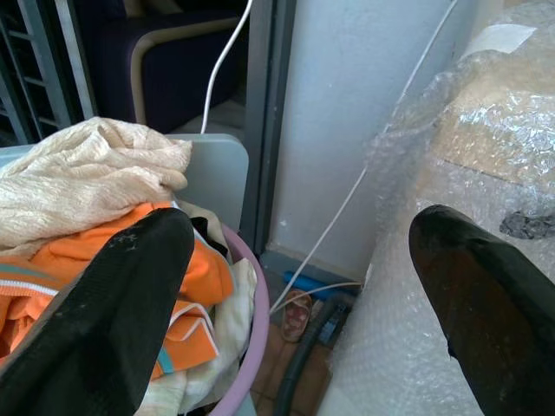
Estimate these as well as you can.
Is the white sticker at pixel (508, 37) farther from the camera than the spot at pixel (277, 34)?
no

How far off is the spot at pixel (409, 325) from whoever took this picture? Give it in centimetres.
27.0 centimetres

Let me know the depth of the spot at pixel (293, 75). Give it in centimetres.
81.5 centimetres

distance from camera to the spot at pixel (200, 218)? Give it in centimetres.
33.0 centimetres

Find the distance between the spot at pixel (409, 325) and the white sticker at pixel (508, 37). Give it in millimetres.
210 millimetres

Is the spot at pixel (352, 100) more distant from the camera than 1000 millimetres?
no

